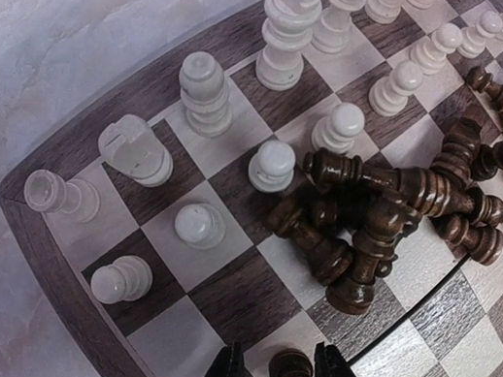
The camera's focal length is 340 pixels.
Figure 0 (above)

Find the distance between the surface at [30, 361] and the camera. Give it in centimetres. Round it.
Maybe 14 cm.
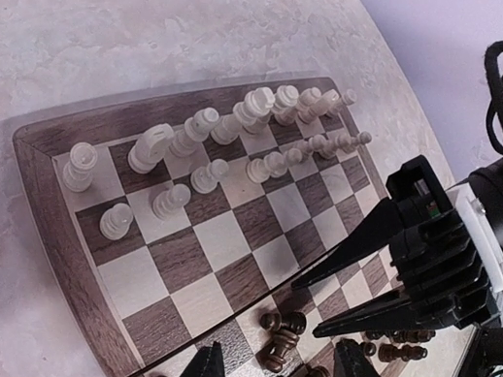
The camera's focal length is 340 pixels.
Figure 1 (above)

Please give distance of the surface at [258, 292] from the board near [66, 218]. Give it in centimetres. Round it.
Looks like 12 cm.
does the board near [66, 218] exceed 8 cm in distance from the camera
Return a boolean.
true
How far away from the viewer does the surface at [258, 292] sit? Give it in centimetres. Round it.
I'd estimate 21 cm.
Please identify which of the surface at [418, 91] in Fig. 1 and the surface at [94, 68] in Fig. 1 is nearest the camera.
It looks like the surface at [94, 68] in Fig. 1 is nearer.
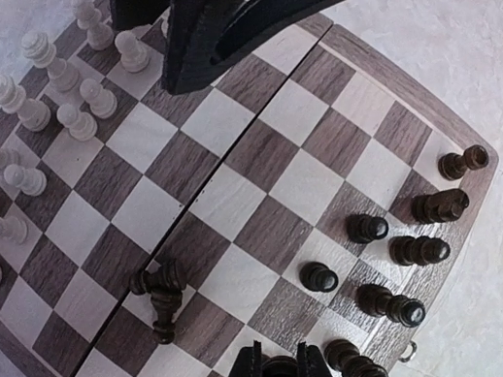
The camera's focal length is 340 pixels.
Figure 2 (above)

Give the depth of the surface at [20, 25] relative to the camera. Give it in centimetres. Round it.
Around 22 cm.
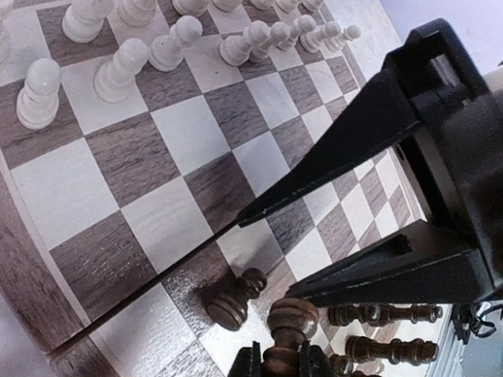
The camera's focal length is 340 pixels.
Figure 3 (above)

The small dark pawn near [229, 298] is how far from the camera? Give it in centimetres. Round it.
13 cm, roughly.
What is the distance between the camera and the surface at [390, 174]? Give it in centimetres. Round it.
27 cm or so.
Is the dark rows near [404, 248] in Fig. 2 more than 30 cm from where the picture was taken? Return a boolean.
false
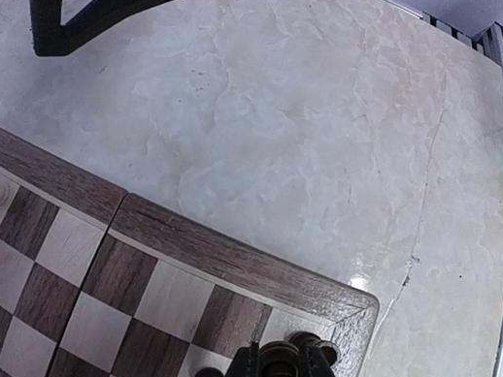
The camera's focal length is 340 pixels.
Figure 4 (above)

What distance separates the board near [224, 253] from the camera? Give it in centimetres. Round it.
The camera is 16 cm from the board near [224, 253].
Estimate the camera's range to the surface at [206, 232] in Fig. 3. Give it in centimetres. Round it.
Approximately 14 cm.
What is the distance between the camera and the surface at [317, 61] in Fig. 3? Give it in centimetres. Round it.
Its depth is about 23 cm.
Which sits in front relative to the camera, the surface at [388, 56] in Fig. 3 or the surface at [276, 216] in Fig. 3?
The surface at [388, 56] in Fig. 3 is closer to the camera.
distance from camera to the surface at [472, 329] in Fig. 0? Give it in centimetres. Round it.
About 12 cm.
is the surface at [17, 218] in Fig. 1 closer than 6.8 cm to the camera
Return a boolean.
false
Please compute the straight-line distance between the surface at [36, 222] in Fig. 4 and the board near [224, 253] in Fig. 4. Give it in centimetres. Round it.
That's roughly 10 cm.
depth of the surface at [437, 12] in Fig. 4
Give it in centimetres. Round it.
About 34 cm.
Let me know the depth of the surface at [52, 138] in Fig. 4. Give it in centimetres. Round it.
Maybe 20 cm.
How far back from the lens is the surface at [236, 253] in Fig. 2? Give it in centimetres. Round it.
Estimated at 17 cm.
